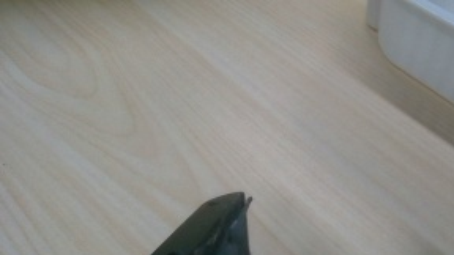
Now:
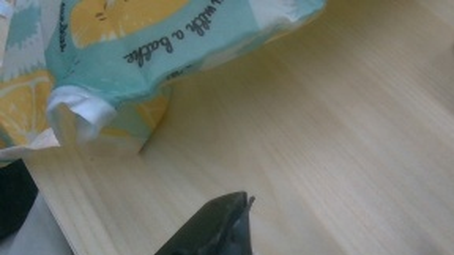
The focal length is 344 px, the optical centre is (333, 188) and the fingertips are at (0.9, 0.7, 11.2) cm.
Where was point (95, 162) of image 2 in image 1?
[7, 167]
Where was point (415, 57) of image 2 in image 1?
[328, 36]
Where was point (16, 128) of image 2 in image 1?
out of view
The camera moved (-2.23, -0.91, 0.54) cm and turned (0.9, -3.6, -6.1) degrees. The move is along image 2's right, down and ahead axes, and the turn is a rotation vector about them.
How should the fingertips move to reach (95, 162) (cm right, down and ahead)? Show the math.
Same point in image 1: (7, 167)
Lens distortion: small
Corrected for the turn = (7, 167) rotated by (-0.9, 3.6, 6.1) degrees = (50, 142)
Parallax in x = 50 - 95 = -45 px
Pixels from centre = 50 - 333 = -283 px
Depth = (focal length * move right - pixels from centre * move ahead) / parallax = (344 * (-2.23) - (-283) * 0.54) / (-45) = (-767.12 - (-152.82)) / (-45) = -614.3 / (-45) = 13.7 cm
Right of the camera = (x - centre x) * depth / focal length = (95 - 333) * 13.7 / 344 = -9.5 cm
Down from the camera = (y - centre y) * depth / focal length = (162 - 188) * 13.7 / 344 = -1.0 cm
Offset = (right, down, depth) - fingertips = (-9.5, -1.0, 13.7) - (0.9, 0.7, 11.2) = (-10.4, -1.7, 2.5) cm
Between the fingers? no
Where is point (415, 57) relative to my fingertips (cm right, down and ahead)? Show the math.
Same point in image 1: (328, 36)
Lens distortion: small
Corrected for the turn = (328, 36) rotated by (-0.9, 3.6, 6.1) degrees = (365, 44)
Parallax in x = 365 - 415 = -50 px
Pixels from centre = 365 - 333 = 32 px
Depth = (focal length * move right - pixels from centre * move ahead) / parallax = (344 * (-2.23) - 32 * 0.54) / (-50) = (-767.12 - 17.28) / (-50) = -784.4 / (-50) = 15.7 cm
Right of the camera = (x - centre x) * depth / focal length = (415 - 333) * 15.7 / 344 = 3.7 cm
Down from the camera = (y - centre y) * depth / focal length = (57 - 188) * 15.7 / 344 = -6.0 cm
Offset = (right, down, depth) - fingertips = (3.7, -6.0, 15.7) - (0.9, 0.7, 11.2) = (2.8, -6.7, 4.5) cm
Between the fingers? no
